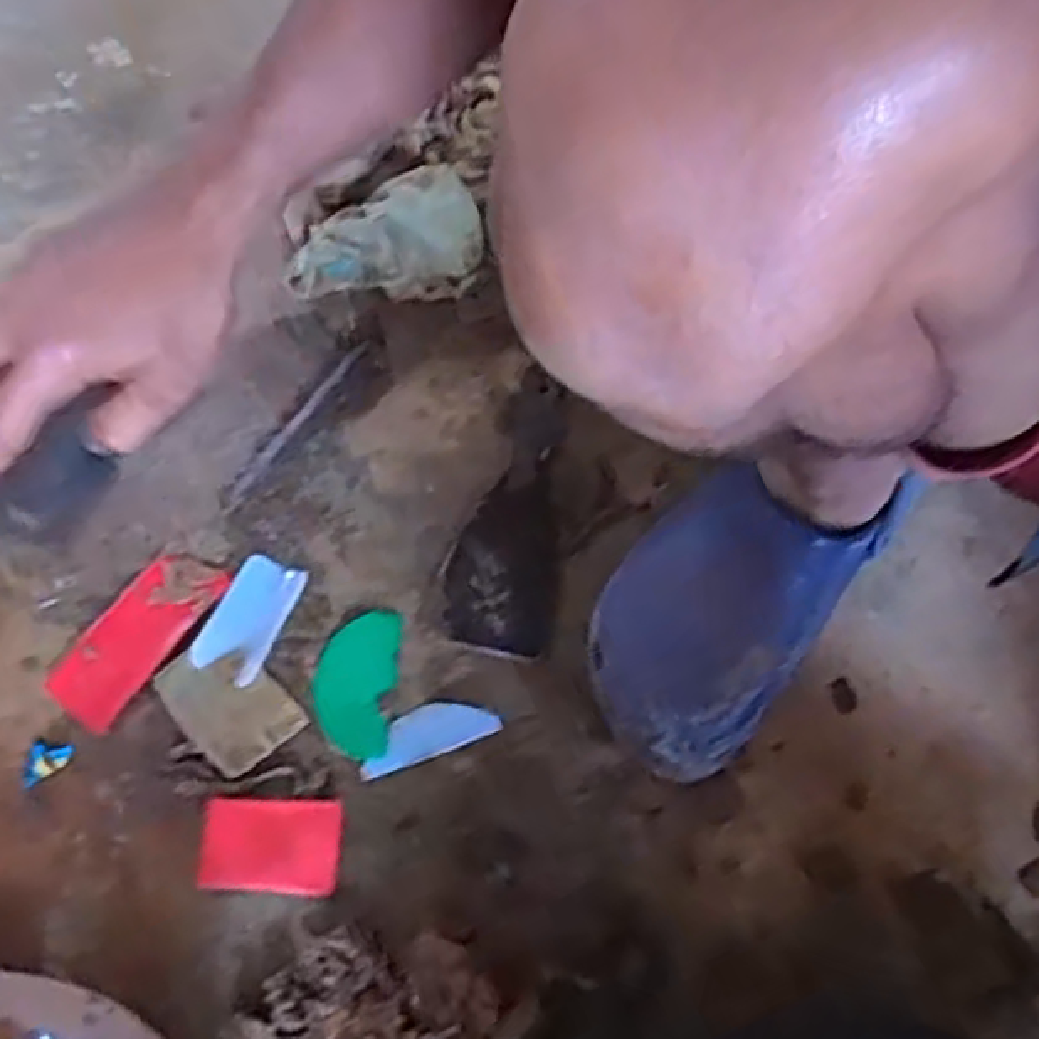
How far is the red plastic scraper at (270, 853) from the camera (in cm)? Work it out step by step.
Edges: (199, 849), (340, 849)
Actual size ≈ 7.5 cm
Size in the image = 340 - 199 = 141 px
Focal length ≈ 1070 px
Depth = focal length * actual size / size in the image = 1070 * 7.5 / 141 = 56.9 cm
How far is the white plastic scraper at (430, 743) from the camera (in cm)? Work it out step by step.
Edges: (360, 770), (499, 717)
Actual size ≈ 8.2 cm
Size in the image = sqrt((499 - 360)^2 + (770 - 717)^2) = 149 px
Depth = focal length * actual size / size in the image = 1070 * 8.2 / 149 = 58.9 cm
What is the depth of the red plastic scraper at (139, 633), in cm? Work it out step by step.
Edges: (199, 560), (68, 715)
Actual size ≈ 11.7 cm
Size in the image = sqrt((199 - 68)^2 + (715 - 560)^2) = 203 px
Depth = focal length * actual size / size in the image = 1070 * 11.7 / 203 = 61.7 cm
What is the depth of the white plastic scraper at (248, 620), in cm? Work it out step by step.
Edges: (299, 569), (237, 686)
Actual size ≈ 7.6 cm
Size in the image = sqrt((299 - 237)^2 + (686 - 569)^2) = 132 px
Depth = focal length * actual size / size in the image = 1070 * 7.6 / 132 = 61.6 cm
